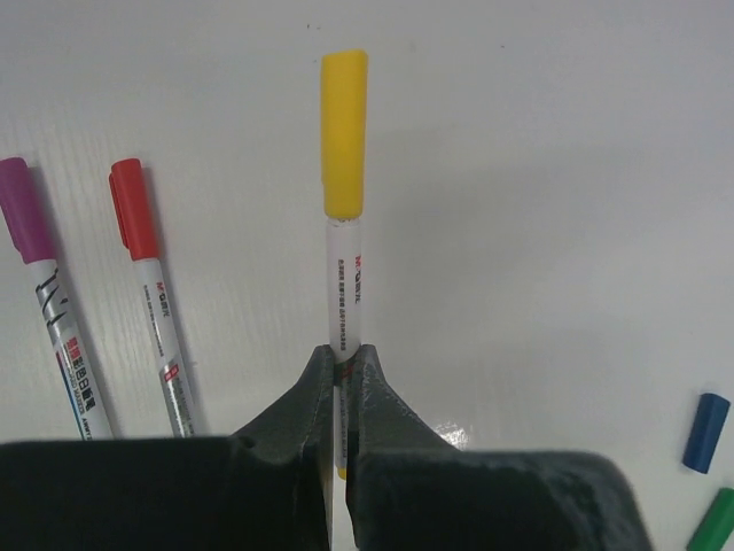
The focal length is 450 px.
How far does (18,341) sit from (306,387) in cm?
15.2

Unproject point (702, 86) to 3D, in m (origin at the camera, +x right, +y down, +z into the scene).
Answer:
(0.182, -0.107, 0.244)

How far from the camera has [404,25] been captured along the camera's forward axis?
213 millimetres

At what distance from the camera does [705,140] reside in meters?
0.244

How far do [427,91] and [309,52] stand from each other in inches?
2.30

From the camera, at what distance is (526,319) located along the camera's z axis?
224 millimetres

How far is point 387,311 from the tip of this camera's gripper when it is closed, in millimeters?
66

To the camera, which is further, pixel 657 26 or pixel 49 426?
pixel 657 26

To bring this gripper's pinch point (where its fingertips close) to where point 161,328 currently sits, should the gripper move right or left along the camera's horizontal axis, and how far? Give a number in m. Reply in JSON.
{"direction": "left", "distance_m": 0.080}

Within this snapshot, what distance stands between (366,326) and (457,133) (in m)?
0.104

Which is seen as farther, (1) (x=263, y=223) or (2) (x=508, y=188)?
(2) (x=508, y=188)

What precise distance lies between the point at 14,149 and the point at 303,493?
205 millimetres

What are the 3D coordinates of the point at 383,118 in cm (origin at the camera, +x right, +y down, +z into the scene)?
(0.5, -7.6, 21.2)

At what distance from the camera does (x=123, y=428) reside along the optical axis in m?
0.190

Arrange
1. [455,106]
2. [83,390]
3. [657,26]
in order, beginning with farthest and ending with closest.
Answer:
[657,26] → [455,106] → [83,390]

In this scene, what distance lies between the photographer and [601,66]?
0.764 feet

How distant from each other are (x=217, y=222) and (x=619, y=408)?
0.733ft

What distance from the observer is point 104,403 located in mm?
189

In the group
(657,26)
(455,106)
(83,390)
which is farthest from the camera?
(657,26)

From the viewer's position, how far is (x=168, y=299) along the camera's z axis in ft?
0.635

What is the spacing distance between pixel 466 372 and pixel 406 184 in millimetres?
96

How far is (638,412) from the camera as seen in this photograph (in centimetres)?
23.6

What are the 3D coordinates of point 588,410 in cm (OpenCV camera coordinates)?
(11.3, 6.8, 23.0)

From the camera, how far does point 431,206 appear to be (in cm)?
21.6

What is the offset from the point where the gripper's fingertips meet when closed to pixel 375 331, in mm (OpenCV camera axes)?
(9, -1, 62)

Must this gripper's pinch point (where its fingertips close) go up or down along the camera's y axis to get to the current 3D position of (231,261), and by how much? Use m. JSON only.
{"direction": "up", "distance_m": 0.033}
